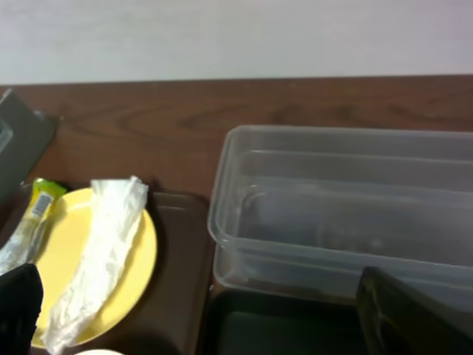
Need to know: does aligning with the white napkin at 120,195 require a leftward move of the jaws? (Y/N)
Y

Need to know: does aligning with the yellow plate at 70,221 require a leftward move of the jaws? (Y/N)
Y

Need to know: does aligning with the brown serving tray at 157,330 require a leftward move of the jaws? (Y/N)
Y

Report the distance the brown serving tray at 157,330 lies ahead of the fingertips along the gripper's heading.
0.152 meters

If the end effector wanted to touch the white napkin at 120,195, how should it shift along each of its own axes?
0.088 meters left, 0.104 meters down, 0.256 meters forward

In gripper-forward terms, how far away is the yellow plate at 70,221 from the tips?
0.274 meters

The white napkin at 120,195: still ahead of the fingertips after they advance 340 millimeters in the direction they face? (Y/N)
N

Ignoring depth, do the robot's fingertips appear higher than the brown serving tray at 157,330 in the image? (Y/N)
Y

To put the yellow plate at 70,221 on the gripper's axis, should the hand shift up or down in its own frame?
down

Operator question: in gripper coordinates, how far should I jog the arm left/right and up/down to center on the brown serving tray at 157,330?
0.039 meters left, 0.200 meters down

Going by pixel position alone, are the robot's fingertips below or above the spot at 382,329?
above

